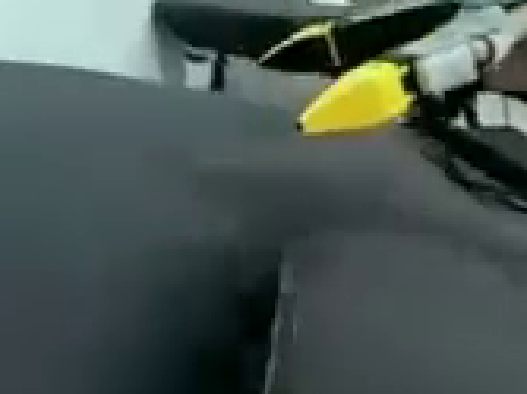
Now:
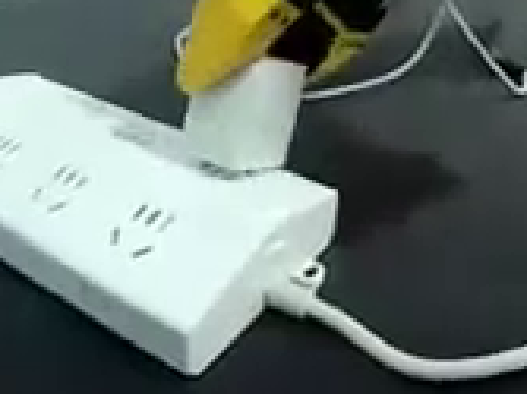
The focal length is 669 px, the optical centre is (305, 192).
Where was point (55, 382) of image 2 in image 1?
out of view
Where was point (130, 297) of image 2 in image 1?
out of view
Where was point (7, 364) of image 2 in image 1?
out of view
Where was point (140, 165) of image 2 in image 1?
out of view
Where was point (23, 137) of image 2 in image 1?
out of view
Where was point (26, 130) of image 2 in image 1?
out of view
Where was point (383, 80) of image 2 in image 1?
out of view
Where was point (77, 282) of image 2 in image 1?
out of view
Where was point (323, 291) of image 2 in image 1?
out of view
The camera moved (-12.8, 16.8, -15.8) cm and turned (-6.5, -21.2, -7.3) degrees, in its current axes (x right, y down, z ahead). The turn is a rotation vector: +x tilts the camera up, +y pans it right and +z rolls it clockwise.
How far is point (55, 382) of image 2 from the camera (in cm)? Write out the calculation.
Same point in image 1: out of view, so can't triangulate
Depth: about 21.4 cm
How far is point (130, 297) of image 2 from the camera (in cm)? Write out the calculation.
Same point in image 1: out of view, so can't triangulate
Depth: about 21.7 cm
